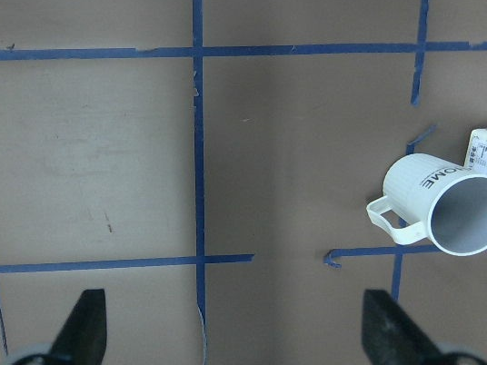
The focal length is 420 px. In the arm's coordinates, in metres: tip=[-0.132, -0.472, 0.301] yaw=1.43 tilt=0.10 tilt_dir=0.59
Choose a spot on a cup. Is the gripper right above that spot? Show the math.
Cup: at (437, 194)
Where the gripper would land: (192, 149)
Offset right in the image ~ 0.222 m
Offset up in the image ~ -0.033 m
Image right, in the arm's axes = (cos(yaw), sin(yaw)) = (cos(1.43), sin(1.43)) = (0.140, 0.990)
Image up, in the arm's axes = (-sin(yaw), cos(yaw)) = (-0.990, 0.140)
Move = offset right * image right + offset up * image up = 0.222 * (0.140, 0.990) + (-0.033) * (-0.990, 0.140) = (0.064, 0.215) m
Goal = tip + move = (-0.132, -0.472) + (0.064, 0.215) = (-0.068, -0.257) m
Distance to move = sqrt(0.064**2 + 0.215**2) = 0.224 m
Lined up (within 0.02 m)? 0.224 >= 0.02, so no
